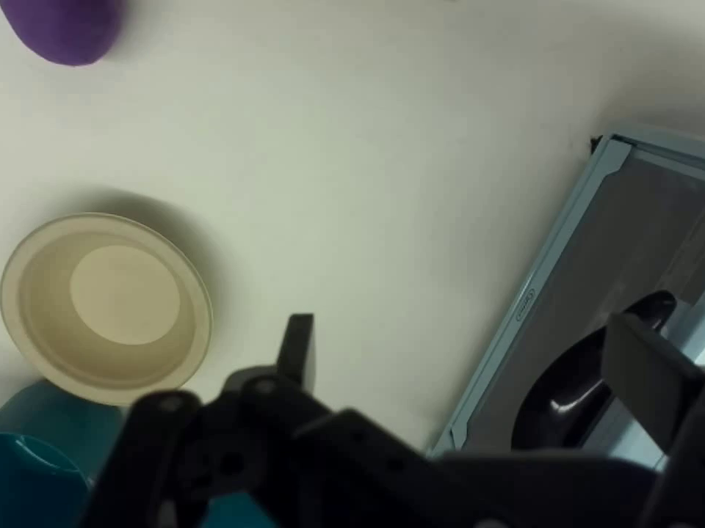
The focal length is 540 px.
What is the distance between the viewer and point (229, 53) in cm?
37.4

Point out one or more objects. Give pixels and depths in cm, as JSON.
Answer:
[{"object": "black curved handle", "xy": [559, 397], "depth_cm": 25.1}]

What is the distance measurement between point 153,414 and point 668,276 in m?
0.244

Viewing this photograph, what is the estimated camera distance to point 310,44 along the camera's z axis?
0.372 meters

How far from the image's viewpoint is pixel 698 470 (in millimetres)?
83

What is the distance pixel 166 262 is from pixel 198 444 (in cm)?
30.7

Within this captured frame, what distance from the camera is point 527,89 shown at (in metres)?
0.379

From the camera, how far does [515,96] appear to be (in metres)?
0.381

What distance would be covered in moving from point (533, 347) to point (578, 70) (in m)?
0.195

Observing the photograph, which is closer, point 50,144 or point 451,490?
point 451,490

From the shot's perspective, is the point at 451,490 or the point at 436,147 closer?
the point at 451,490

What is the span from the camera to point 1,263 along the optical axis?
43.2 cm

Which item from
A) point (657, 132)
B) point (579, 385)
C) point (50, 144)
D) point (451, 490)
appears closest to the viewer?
point (451, 490)

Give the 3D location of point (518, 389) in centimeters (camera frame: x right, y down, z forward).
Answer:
(11.3, 8.6, 36.7)

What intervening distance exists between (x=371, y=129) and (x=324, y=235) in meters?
0.088

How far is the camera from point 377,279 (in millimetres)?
431

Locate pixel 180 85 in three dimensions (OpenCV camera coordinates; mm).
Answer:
(-122, -127, 381)

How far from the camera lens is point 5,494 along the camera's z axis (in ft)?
1.500
